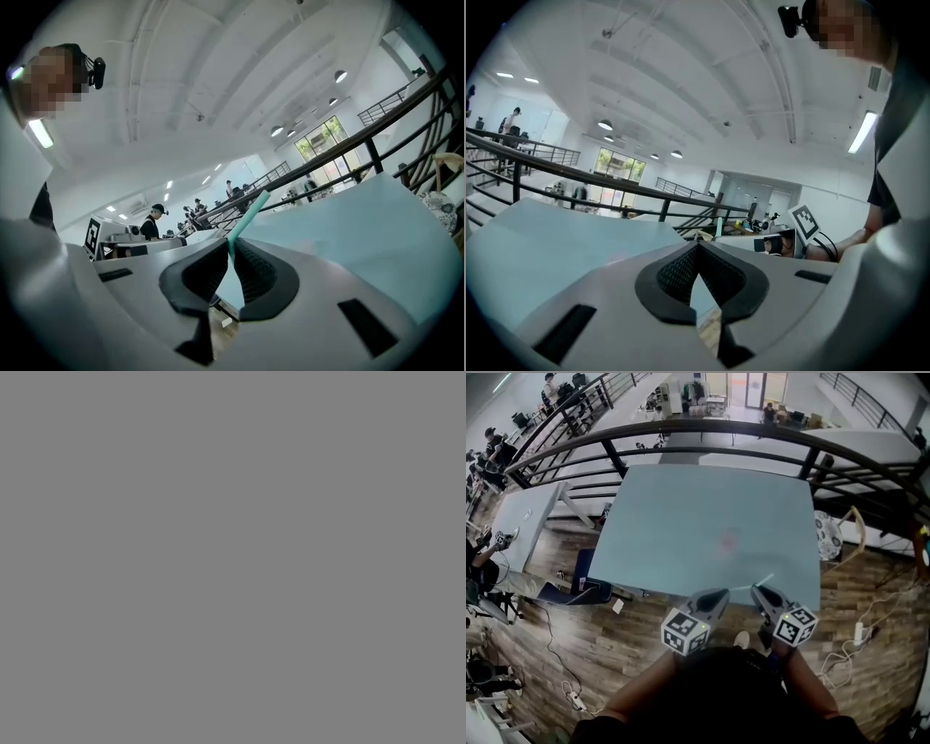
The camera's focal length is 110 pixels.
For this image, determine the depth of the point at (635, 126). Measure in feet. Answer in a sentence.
Relative to the camera, the point at (635, 126) sits at a depth of 16.7 ft.
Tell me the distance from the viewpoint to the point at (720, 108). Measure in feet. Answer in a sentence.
The camera sees the point at (720, 108) at a depth of 10.1 ft.
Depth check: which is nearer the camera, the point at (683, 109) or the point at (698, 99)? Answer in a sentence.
Measured from the camera, the closer of the point at (683, 109) and the point at (698, 99) is the point at (698, 99).
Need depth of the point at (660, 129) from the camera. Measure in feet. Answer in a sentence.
Seen from the camera, the point at (660, 129) lies at a depth of 16.9 ft.
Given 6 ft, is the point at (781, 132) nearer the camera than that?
no
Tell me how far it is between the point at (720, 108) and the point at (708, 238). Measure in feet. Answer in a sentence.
The straight-line distance between the point at (720, 108) and the point at (708, 238) is 12.2 ft.
